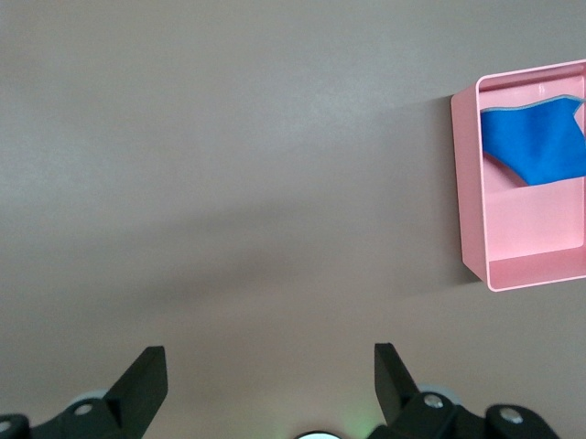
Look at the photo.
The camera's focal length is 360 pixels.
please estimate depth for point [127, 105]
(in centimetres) 58.5 cm
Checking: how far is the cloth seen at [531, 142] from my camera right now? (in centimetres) 58.3 cm
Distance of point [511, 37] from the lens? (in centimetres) 57.3 cm
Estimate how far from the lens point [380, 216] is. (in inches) 24.7 in
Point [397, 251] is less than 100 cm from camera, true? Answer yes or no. Yes
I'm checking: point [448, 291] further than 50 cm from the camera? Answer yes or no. Yes
